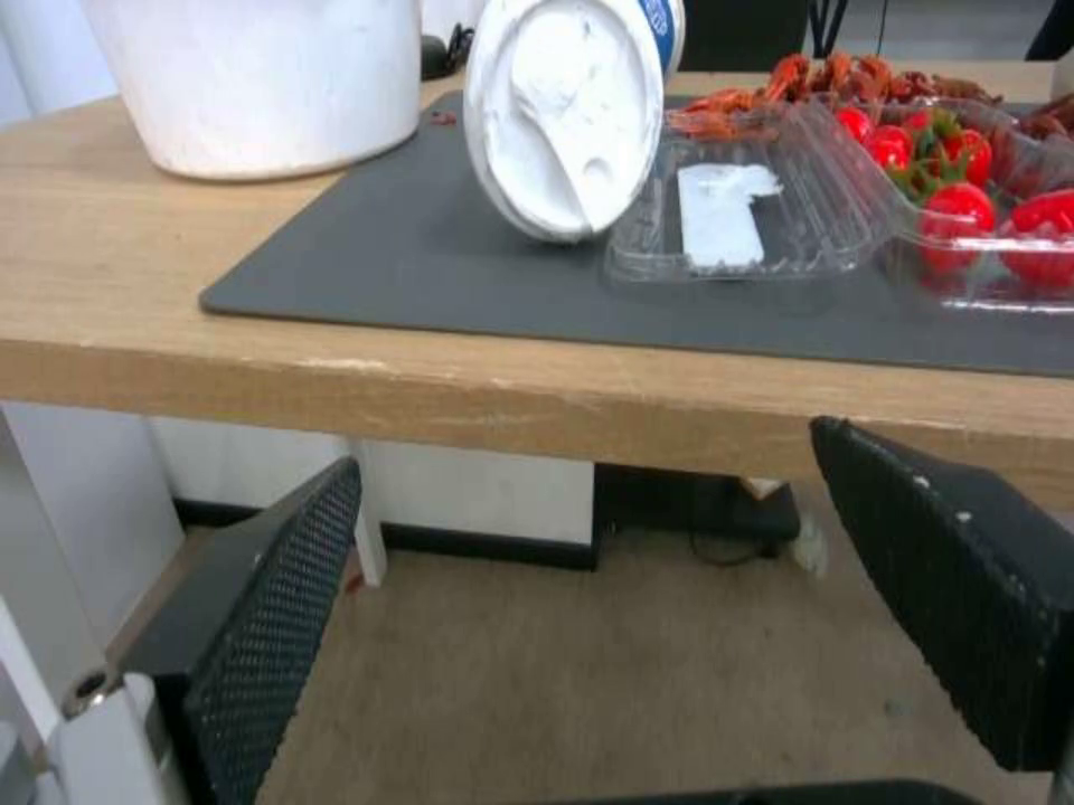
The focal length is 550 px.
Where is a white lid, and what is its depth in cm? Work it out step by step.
Location: (564, 76)
Opposite edges: (464, 120), (660, 120)
Size in pixels = 660 - 464 = 196 px
Physical size ≈ 8.3 cm
Distance = focal length * physical size / size in pixels = 550 * 8.3 / 196 = 23.3 cm
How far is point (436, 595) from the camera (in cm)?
106.6
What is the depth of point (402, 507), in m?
1.12
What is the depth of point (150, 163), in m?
0.39
